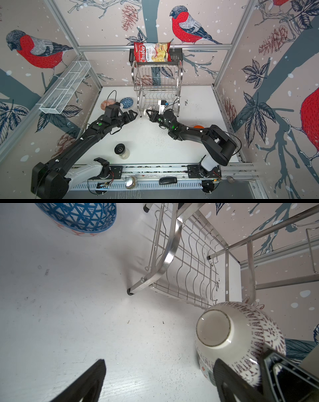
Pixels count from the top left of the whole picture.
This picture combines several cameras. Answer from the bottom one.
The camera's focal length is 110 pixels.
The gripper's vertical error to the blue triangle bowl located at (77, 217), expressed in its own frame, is 0.124 m up.
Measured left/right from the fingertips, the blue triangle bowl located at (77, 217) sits 0.146 m left.
